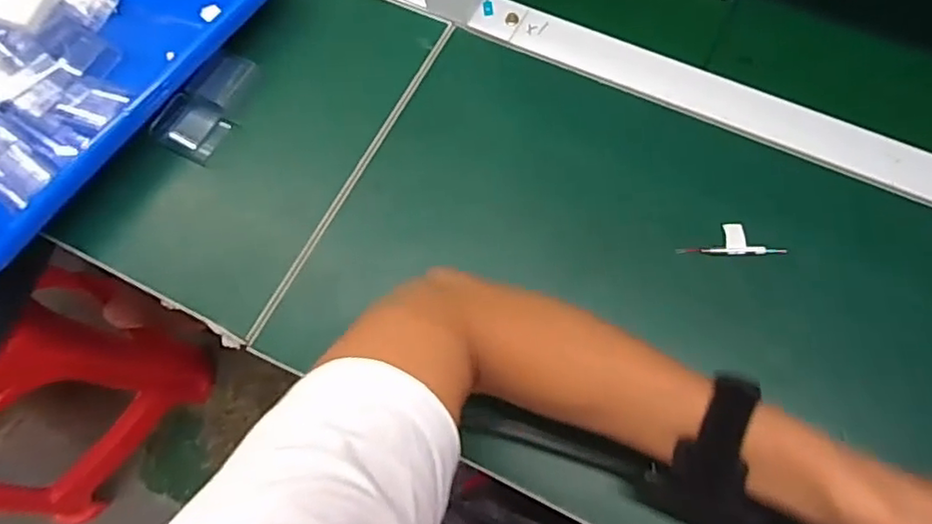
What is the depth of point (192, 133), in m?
0.464
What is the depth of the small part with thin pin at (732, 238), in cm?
43.2
